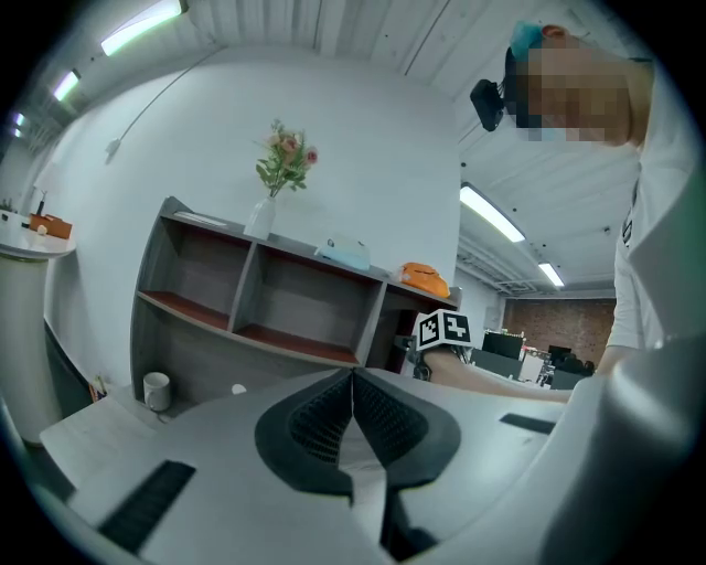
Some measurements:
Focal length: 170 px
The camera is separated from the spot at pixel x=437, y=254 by 61.2cm.
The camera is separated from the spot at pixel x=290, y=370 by 45.8cm.
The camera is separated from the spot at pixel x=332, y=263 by 37.5cm.
